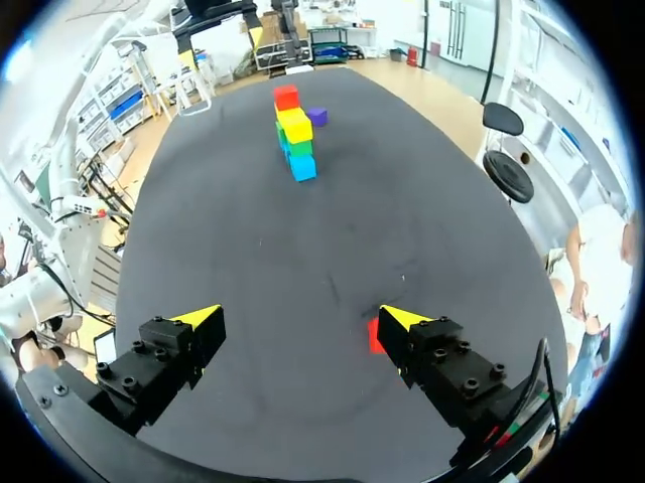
Query: distance from camera to point (274, 399) in centimeters?
Result: 16.0
Query: Distance of point (363, 214) from the lens in centimeters?
Result: 26.4
Query: I want the one farther from the camera, point (262, 147) or point (242, 318).
Result: point (262, 147)
